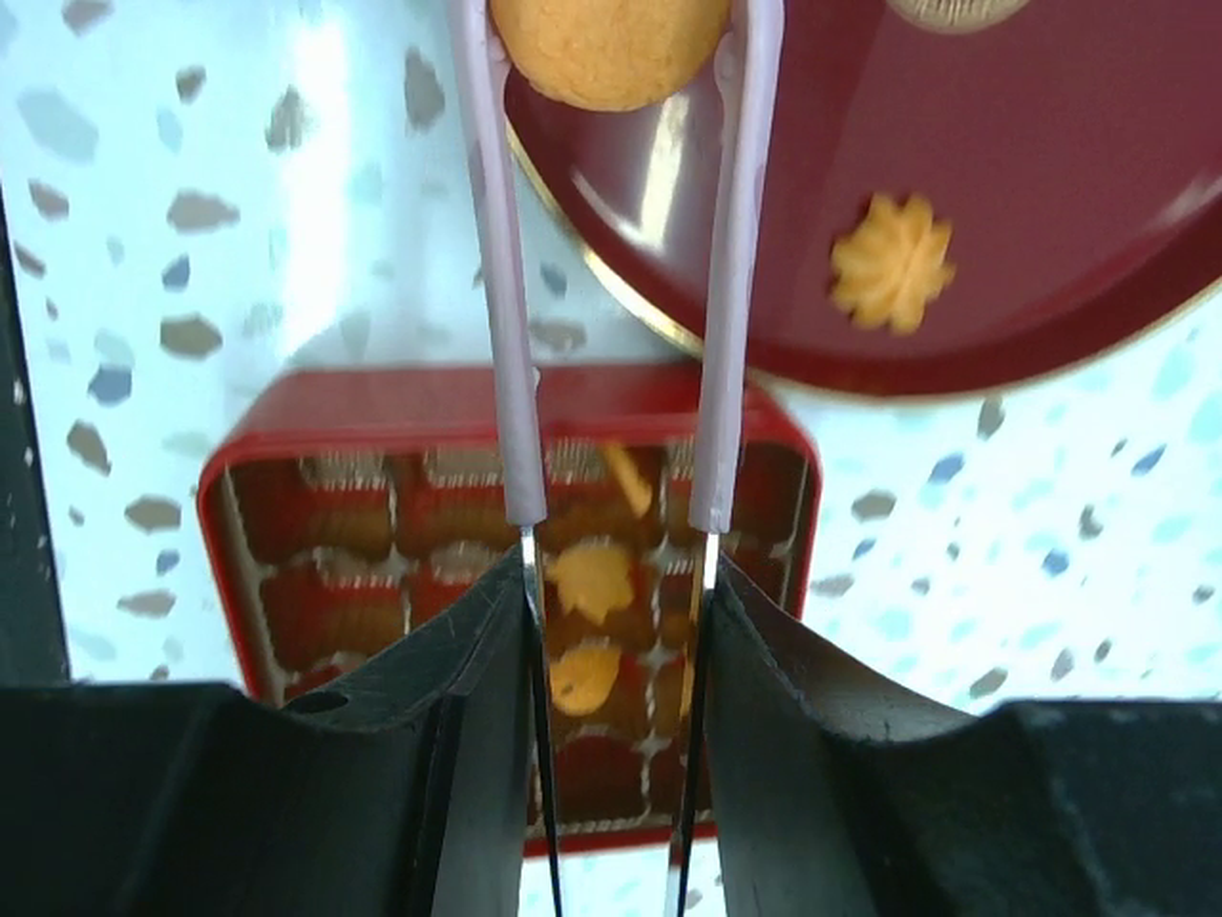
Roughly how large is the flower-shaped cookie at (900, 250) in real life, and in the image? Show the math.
True span ≈ 4.3 cm
Opposite edges: (852, 319), (931, 208)
Apparent span = √((931 - 852)² + (319 - 208)²) = 136 px
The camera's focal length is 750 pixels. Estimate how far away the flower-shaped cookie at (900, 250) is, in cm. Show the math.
Distance from the camera = focal length × true span / apparent span = 750 × 4.3 / 136 = 23.7 cm
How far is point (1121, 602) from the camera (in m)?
0.351
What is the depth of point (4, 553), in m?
0.265
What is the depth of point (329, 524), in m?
0.252
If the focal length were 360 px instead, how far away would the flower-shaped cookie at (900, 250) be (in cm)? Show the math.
Distance from the camera = focal length × true span / apparent span = 360 × 4.3 / 136 = 11.4 cm
